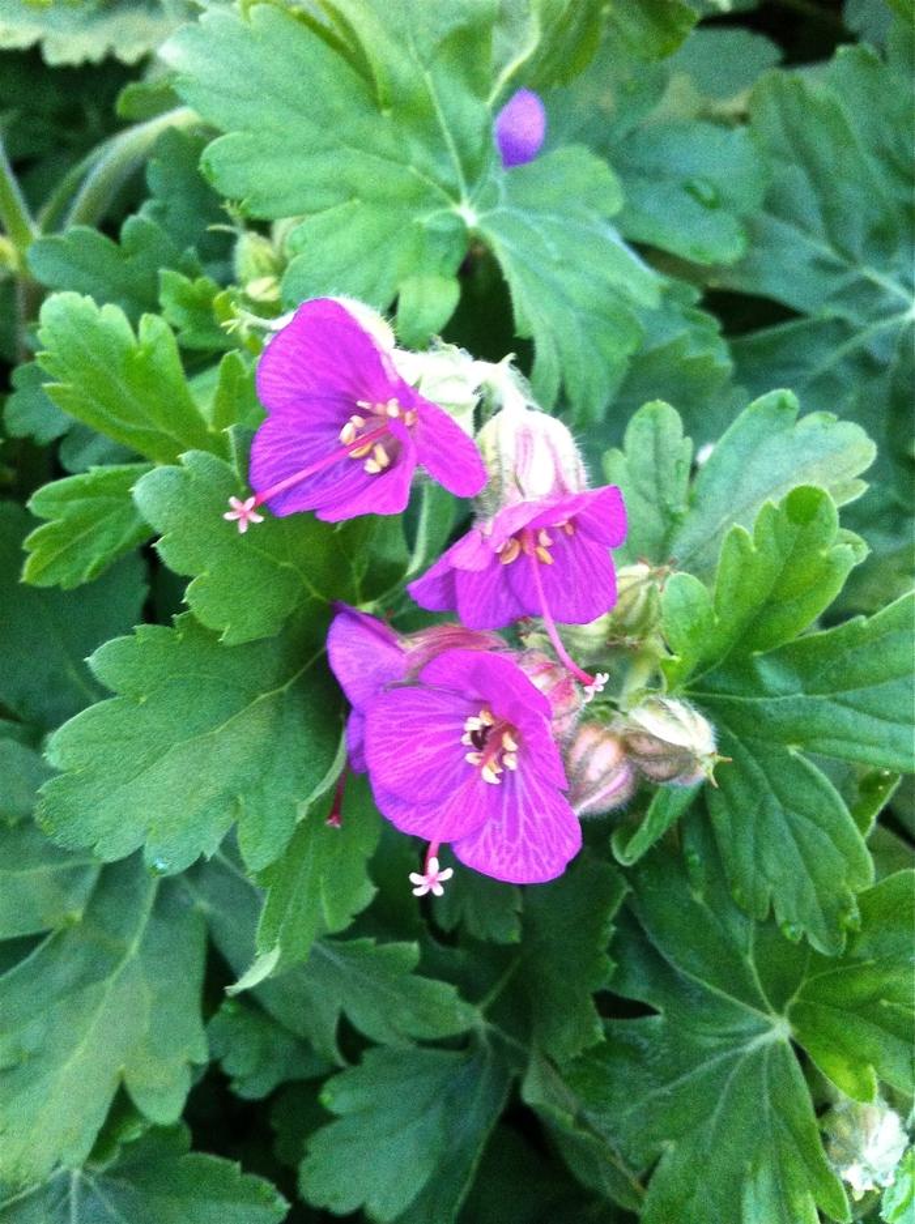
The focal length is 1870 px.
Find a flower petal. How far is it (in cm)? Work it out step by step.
Location: (323, 366)
Edge pixels: (258, 374), (386, 359)
Span in the image = √((386 − 258)² + (374 − 359)²) = 129 px
Physical span ≈ 1.2 cm
Depth = focal length × physical span ÷ span in the image = 1870 × 1.2 ÷ 129 = 17.4 cm
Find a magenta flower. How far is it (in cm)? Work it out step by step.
Location: (344, 426)
Edge pixels: (260, 363), (472, 494)
Span in the image = √((472 − 260)² + (494 − 363)²) = 249 px
Physical span ≈ 2.3 cm
Depth = focal length × physical span ÷ span in the image = 1870 × 2.3 ÷ 249 = 17.3 cm
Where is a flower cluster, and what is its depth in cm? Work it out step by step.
Location: (507, 570)
Edge pixels: (350, 303), (560, 873)
Span in the image = √((560 − 350)² + (873 − 303)²) = 607 px
Physical span ≈ 5.6 cm
Depth = focal length × physical span ÷ span in the image = 1870 × 5.6 ÷ 607 = 17.3 cm
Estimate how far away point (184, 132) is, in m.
0.218
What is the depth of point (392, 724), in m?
0.173
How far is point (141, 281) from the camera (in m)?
0.214
